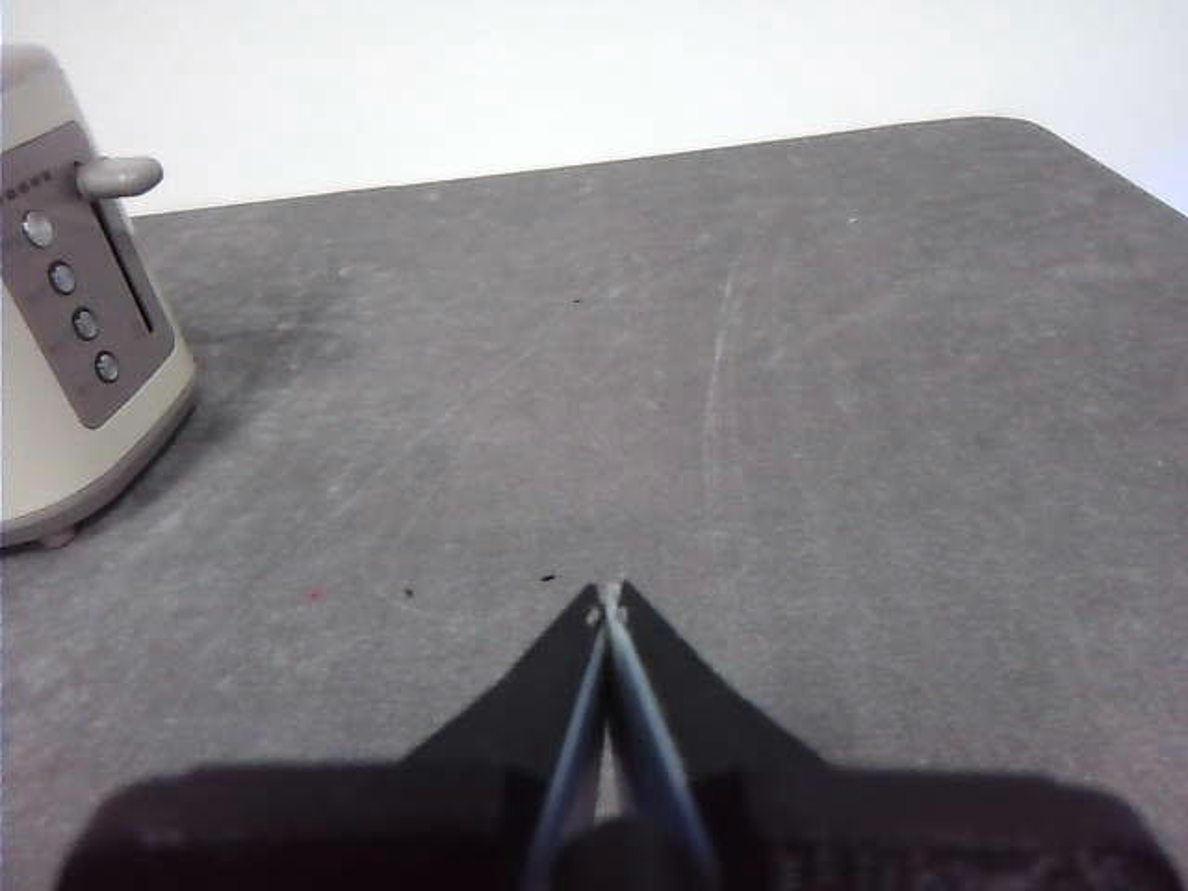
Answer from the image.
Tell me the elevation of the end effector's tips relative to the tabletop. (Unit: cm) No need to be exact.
I'd estimate 12 centimeters.
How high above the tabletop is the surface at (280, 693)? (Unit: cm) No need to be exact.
It's 0 centimeters up.
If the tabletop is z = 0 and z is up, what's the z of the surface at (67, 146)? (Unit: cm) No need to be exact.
It's 14 centimeters up.
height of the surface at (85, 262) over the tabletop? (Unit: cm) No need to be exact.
It's 10 centimeters up.
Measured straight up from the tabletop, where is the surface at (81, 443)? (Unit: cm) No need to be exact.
Its height is 4 centimeters.
